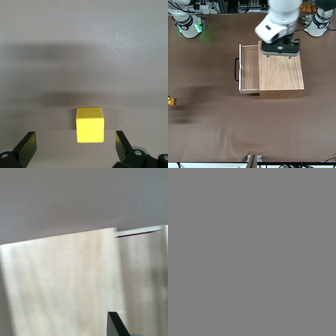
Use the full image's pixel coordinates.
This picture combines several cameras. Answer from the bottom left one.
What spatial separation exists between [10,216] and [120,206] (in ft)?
1.186

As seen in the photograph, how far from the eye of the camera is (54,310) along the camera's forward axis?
1.380ft

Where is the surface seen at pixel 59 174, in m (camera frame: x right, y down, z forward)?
(-0.079, -0.250, 0.595)

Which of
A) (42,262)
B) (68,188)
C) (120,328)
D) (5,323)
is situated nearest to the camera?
(120,328)

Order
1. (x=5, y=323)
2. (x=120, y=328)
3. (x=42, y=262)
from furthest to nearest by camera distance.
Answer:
(x=5, y=323) → (x=42, y=262) → (x=120, y=328)

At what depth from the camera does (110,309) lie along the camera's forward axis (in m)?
0.423

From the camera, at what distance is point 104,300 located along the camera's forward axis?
1.379 feet

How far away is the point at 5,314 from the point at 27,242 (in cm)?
37.8

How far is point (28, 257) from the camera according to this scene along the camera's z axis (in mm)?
406

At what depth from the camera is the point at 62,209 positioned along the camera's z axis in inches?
23.84

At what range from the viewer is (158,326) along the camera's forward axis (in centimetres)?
64.4

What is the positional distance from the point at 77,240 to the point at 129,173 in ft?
1.085

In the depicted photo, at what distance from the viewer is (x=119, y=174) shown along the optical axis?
1.956 feet

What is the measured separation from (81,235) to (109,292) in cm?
13.8

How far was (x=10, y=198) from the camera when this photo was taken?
1.975ft

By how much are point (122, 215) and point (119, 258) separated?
13.6 cm

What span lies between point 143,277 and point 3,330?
525mm

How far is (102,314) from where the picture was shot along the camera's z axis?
0.424m

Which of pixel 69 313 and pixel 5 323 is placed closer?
pixel 69 313

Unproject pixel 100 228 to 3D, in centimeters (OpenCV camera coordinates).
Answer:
(5.0, -7.7, 61.2)

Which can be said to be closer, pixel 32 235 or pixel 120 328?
pixel 120 328

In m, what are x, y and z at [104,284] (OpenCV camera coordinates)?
(0.042, 0.071, 0.416)
